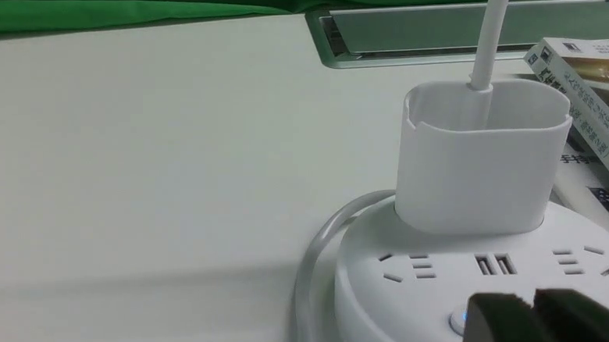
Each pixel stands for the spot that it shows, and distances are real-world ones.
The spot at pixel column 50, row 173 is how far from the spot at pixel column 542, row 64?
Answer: 32.2 cm.
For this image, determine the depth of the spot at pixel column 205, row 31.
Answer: 58.4 cm.
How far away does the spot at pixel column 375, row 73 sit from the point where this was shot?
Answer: 52.3 cm.
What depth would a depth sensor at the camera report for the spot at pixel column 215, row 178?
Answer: 40.9 cm.
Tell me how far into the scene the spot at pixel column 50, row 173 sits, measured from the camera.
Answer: 41.0 cm.
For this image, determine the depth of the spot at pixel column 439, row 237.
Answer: 32.4 cm.
